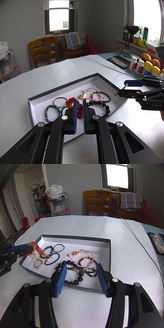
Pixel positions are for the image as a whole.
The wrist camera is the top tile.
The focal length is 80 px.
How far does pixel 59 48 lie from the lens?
1028mm

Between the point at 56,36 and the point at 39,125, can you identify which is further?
the point at 56,36

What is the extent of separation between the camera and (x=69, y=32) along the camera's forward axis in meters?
1.012

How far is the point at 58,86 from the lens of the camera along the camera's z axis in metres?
0.318

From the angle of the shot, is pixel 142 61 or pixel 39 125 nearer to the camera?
pixel 39 125

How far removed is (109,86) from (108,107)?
0.095 meters

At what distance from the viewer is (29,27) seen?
686 mm

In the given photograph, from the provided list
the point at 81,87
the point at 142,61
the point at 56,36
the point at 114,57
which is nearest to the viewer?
the point at 81,87

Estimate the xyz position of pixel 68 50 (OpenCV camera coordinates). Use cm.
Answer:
(-19.8, -46.2, 104.9)

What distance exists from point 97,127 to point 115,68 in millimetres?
451

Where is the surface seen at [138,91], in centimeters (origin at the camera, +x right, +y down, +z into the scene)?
(11.1, 1.8, 12.2)

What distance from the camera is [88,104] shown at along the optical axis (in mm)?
238

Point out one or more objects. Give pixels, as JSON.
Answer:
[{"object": "thin silver bangle", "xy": [60, 101]}, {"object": "blue bead bracelet", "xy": [52, 113]}]

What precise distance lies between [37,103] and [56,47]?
94.4 cm

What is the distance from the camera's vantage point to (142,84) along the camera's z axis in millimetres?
156

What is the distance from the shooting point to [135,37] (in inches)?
26.07

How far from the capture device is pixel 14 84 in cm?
31.0

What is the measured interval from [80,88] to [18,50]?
1106mm
